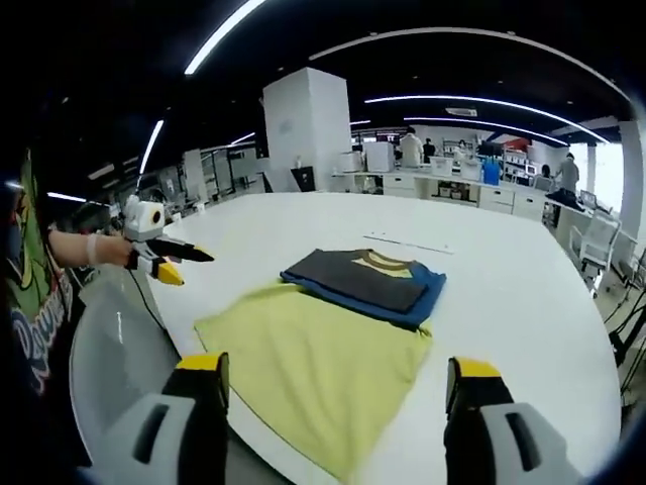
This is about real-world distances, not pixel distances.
* **direct distance pixel (x=310, y=341)–pixel (x=307, y=135):** 3011mm
* **sensor-to-pixel (x=307, y=135) distance:** 2651mm
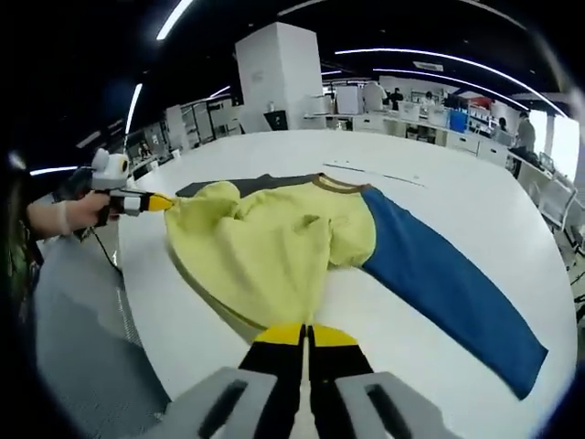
* **direct distance pixel (x=346, y=90)–pixel (x=426, y=339):** 2631mm
* **sensor-to-pixel (x=290, y=140) distance:** 909mm
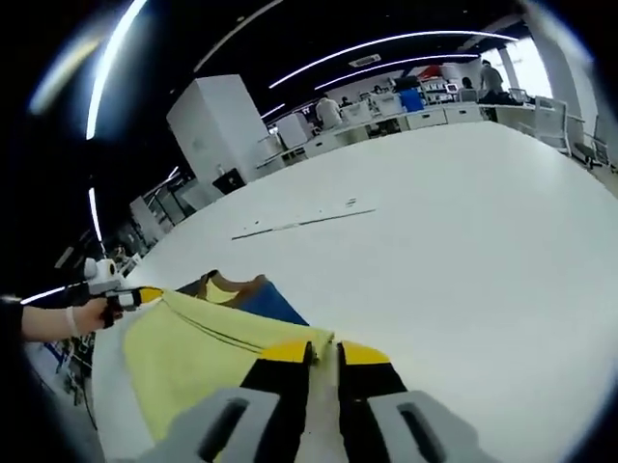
* **direct distance pixel (x=385, y=186)–pixel (x=228, y=148):** 2689mm
* **sensor-to-pixel (x=323, y=253) distance:** 228mm
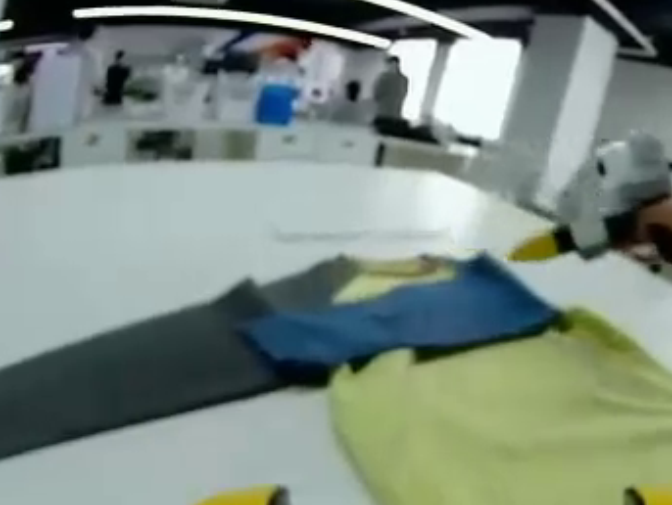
* **direct distance pixel (x=590, y=96)–pixel (x=159, y=282):** 4886mm
* **sensor-to-pixel (x=612, y=112) distance:** 4120mm
